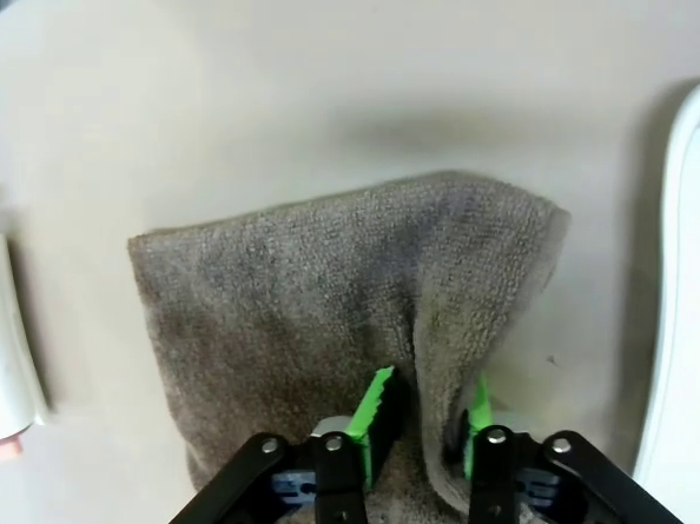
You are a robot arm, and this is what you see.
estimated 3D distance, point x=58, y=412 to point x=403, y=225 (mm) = 207
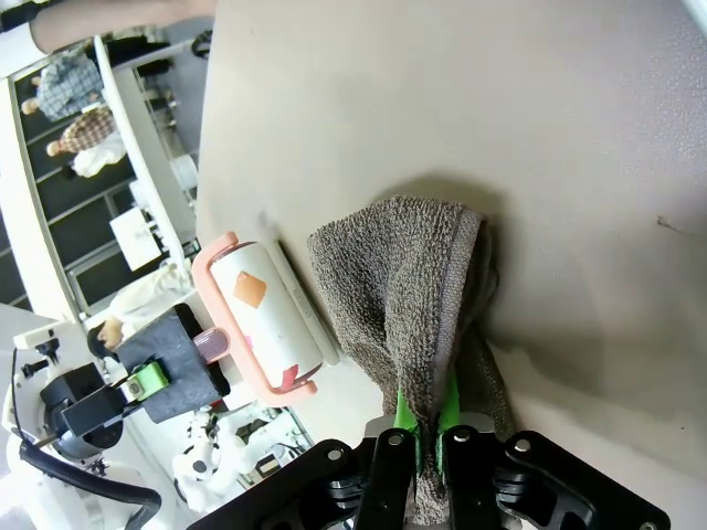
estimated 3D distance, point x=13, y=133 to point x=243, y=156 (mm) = 6062
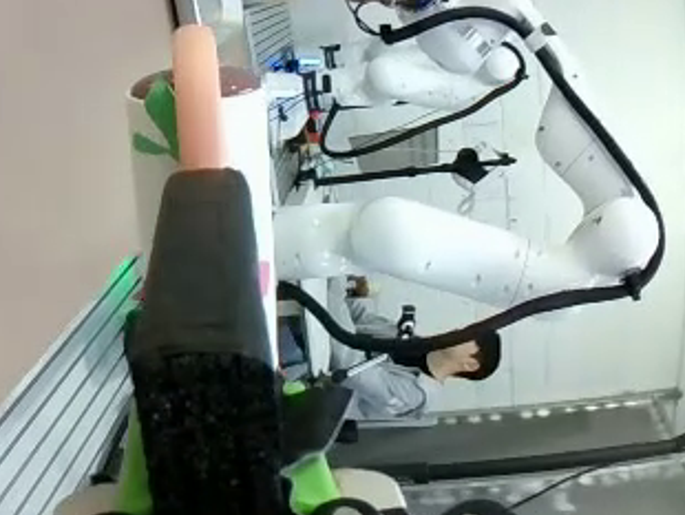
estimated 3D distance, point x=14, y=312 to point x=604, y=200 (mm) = 926
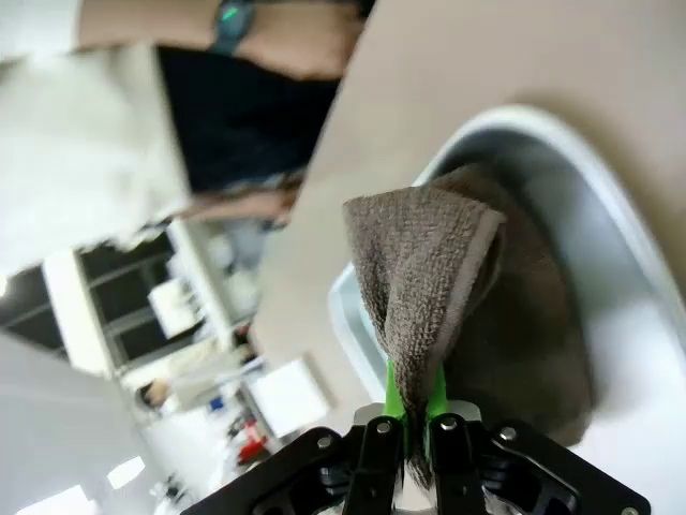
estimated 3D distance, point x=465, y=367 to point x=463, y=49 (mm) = 140
